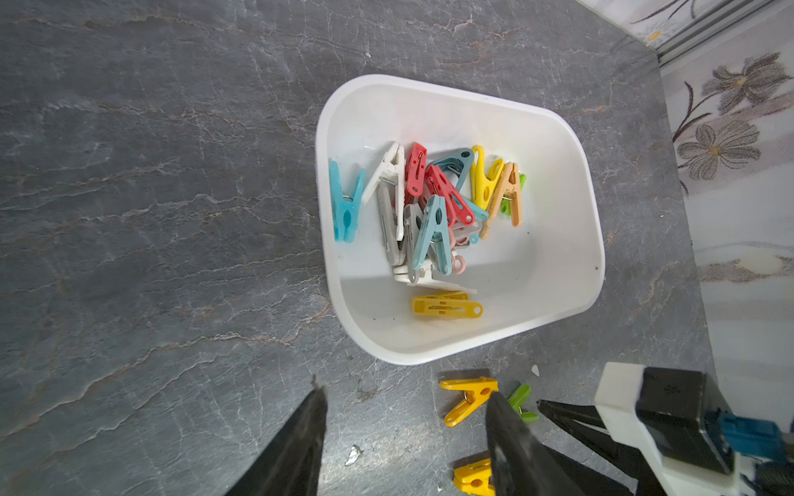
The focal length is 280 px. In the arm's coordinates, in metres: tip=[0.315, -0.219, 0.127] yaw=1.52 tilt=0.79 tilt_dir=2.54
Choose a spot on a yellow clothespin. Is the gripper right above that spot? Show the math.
Yellow clothespin: pixel (478, 388)
Going straight down, the gripper lands at: (327, 350)
Error right in the image ≈ 0.123 m
Error up in the image ≈ -0.036 m
Image right, in the arm's axes = (cos(yaw), sin(yaw)) = (cos(1.52), sin(1.52)) = (0.051, 0.999)
Image up, in the arm's axes = (-sin(yaw), cos(yaw)) = (-0.999, 0.051)
Move = error right × image right + error up × image up = 0.123 × (0.051, 0.999) + (-0.036) × (-0.999, 0.051) = (0.042, 0.121) m
Goal = tip + move = (0.315, -0.219) + (0.042, 0.121) = (0.357, -0.098) m
Distance to move = √(0.042² + 0.121²) = 0.128 m
Lined up (within 0.02 m)? 0.128 ≥ 0.02, so no
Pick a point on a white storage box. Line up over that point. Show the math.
White storage box: pixel (533, 273)
Going straight down, the gripper lands at: (327, 350)
Error right in the image ≈ 0.203 m
Error up in the image ≈ 0.057 m
Image right, in the arm's axes = (cos(yaw), sin(yaw)) = (cos(1.52), sin(1.52)) = (0.051, 0.999)
Image up, in the arm's axes = (-sin(yaw), cos(yaw)) = (-0.999, 0.051)
Move = error right × image right + error up × image up = 0.203 × (0.051, 0.999) + 0.057 × (-0.999, 0.051) = (-0.047, 0.206) m
Goal = tip + move = (0.315, -0.219) + (-0.047, 0.206) = (0.268, -0.013) m
Distance to move = √((-0.047)² + 0.206²) = 0.211 m
Lined up already (within 0.02 m)? 0.211 ≥ 0.02, so no
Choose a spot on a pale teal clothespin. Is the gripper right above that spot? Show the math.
Pale teal clothespin: pixel (345, 205)
Going straight down, the gripper lands at: (327, 350)
Error right in the image ≈ 0.005 m
Error up in the image ≈ 0.095 m
Image right, in the arm's axes = (cos(yaw), sin(yaw)) = (cos(1.52), sin(1.52)) = (0.051, 0.999)
Image up, in the arm's axes = (-sin(yaw), cos(yaw)) = (-0.999, 0.051)
Move = error right × image right + error up × image up = 0.005 × (0.051, 0.999) + 0.095 × (-0.999, 0.051) = (-0.095, 0.010) m
Goal = tip + move = (0.315, -0.219) + (-0.095, 0.010) = (0.220, -0.209) m
Distance to move = √((-0.095)² + 0.010²) = 0.096 m
Lined up (within 0.02 m)? 0.096 ≥ 0.02, so no
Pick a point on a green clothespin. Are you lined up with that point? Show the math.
Green clothespin: pixel (522, 176)
Going straight down, the gripper lands at: (327, 350)
Error right in the image ≈ 0.194 m
Error up in the image ≈ 0.152 m
Image right, in the arm's axes = (cos(yaw), sin(yaw)) = (cos(1.52), sin(1.52)) = (0.051, 0.999)
Image up, in the arm's axes = (-sin(yaw), cos(yaw)) = (-0.999, 0.051)
Move = error right × image right + error up × image up = 0.194 × (0.051, 0.999) + 0.152 × (-0.999, 0.051) = (-0.142, 0.202) m
Goal = tip + move = (0.315, -0.219) + (-0.142, 0.202) = (0.173, -0.017) m
Distance to move = √((-0.142)² + 0.202²) = 0.247 m
Lined up (within 0.02 m)? 0.247 ≥ 0.02, so no
